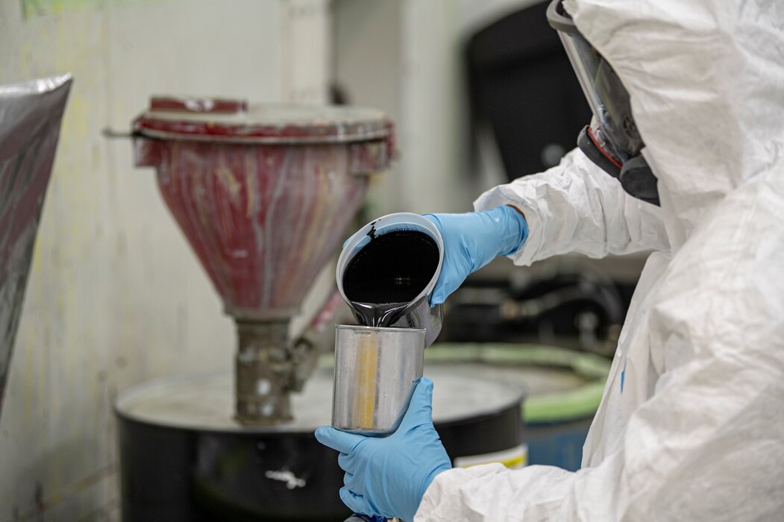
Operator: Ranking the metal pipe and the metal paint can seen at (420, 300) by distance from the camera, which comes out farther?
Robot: the metal pipe
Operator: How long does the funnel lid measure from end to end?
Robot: 0.3m
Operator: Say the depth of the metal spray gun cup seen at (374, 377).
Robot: 1.3m
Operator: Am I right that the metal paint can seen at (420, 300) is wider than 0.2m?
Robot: no
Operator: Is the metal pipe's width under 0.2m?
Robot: yes
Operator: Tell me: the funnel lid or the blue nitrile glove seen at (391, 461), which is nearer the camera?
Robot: the blue nitrile glove
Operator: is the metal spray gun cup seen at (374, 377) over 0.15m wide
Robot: no
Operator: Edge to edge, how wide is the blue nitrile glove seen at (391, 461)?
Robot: 0.1m
